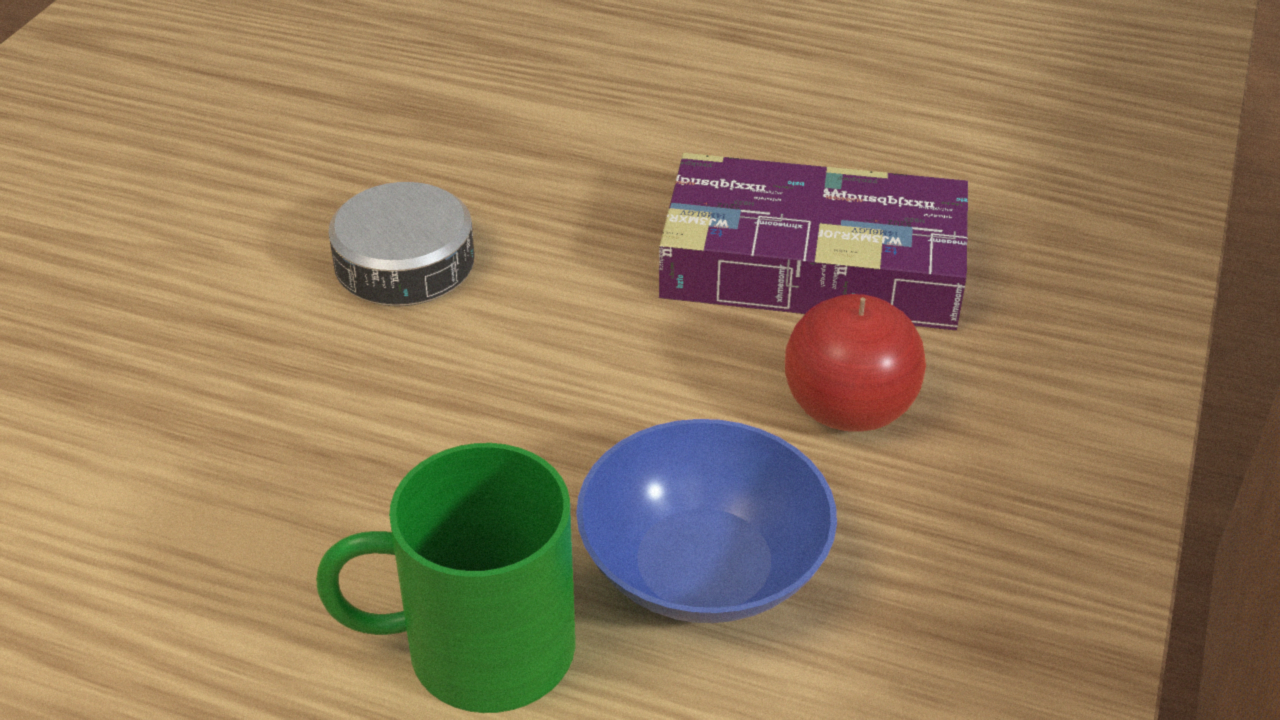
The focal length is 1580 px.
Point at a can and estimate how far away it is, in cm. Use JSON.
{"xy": [402, 243], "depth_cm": 92.3}
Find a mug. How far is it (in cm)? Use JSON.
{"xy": [474, 615], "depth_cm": 67.5}
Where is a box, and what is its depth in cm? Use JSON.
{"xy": [814, 238], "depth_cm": 91.8}
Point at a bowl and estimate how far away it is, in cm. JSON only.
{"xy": [706, 519], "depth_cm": 80.6}
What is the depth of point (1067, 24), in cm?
117.9
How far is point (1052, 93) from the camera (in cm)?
110.9
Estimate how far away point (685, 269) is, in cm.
92.3
